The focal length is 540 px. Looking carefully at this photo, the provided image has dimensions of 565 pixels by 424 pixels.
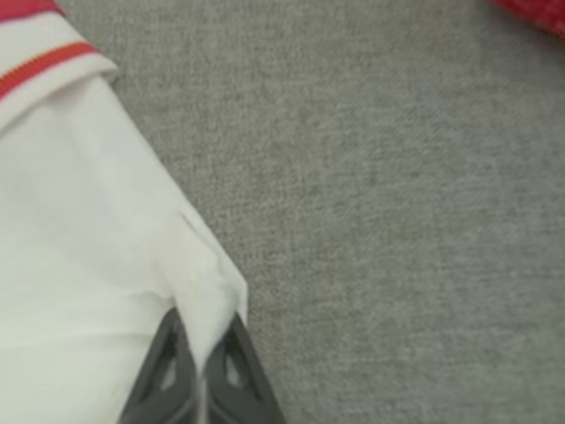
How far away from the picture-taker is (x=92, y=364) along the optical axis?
81 mm

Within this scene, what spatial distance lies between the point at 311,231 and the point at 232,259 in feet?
0.05

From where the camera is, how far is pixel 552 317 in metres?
0.09

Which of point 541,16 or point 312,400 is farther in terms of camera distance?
point 541,16

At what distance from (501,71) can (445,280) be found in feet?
0.15

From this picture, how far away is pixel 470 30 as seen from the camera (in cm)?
12.1

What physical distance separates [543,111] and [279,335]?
66 mm

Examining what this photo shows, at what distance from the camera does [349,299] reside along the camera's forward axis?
8.9 cm

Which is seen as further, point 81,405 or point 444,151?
point 444,151

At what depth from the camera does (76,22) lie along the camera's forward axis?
116 millimetres

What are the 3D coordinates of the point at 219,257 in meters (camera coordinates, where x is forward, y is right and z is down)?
(0.090, -0.010, 0.008)

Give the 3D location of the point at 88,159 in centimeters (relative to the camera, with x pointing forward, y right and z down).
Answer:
(9.8, -3.6, -1.0)

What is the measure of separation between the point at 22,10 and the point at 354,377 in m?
0.10

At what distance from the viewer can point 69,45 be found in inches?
4.15

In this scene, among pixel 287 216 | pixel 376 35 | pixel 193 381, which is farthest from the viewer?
pixel 376 35

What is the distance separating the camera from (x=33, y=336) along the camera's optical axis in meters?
0.08

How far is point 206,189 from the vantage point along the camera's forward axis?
0.10 metres

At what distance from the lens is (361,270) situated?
0.09 m

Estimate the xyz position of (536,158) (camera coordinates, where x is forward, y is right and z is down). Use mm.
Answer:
(105, 44, -9)

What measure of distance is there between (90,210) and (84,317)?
20 mm

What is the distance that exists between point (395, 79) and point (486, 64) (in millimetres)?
18

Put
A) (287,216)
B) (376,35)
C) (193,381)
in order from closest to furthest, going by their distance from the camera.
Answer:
(193,381) < (287,216) < (376,35)
